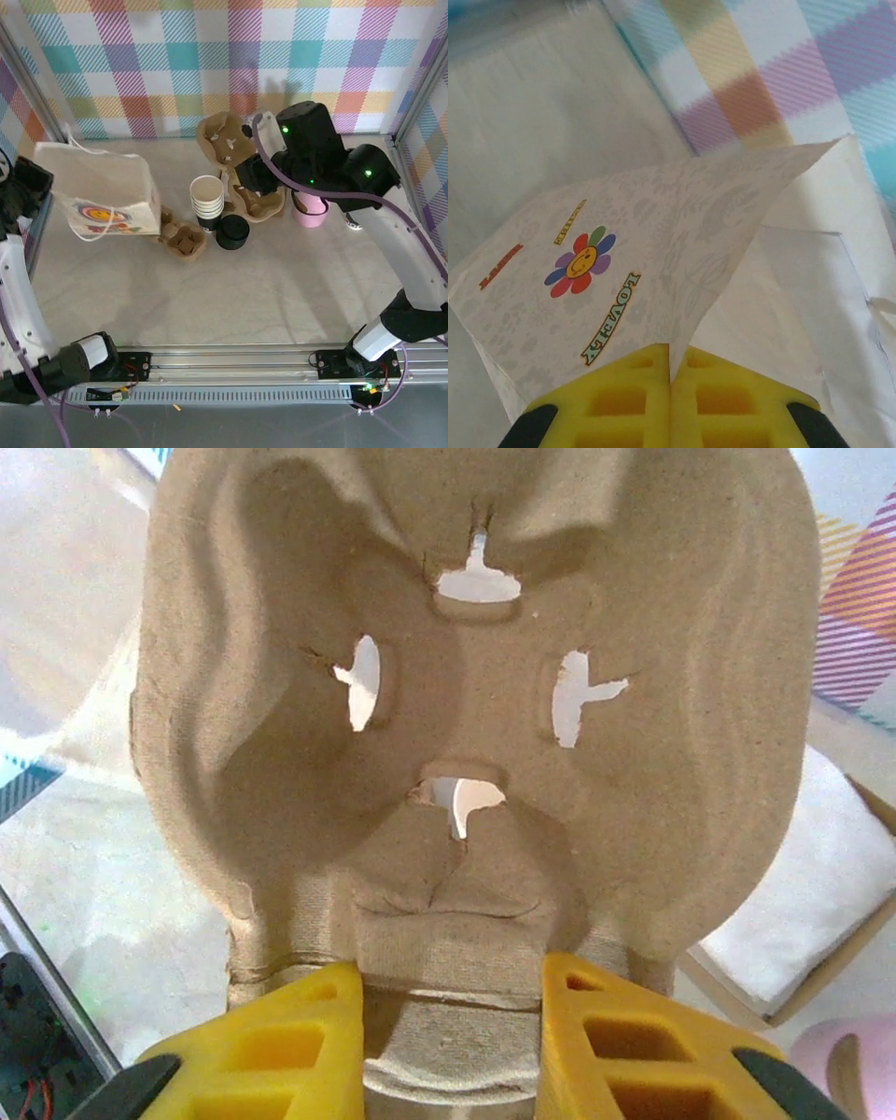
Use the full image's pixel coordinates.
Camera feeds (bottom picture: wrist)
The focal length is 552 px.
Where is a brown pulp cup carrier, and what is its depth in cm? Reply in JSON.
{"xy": [477, 657], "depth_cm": 13.2}
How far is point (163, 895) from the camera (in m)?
0.562
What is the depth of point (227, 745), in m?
0.088
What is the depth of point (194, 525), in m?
0.084
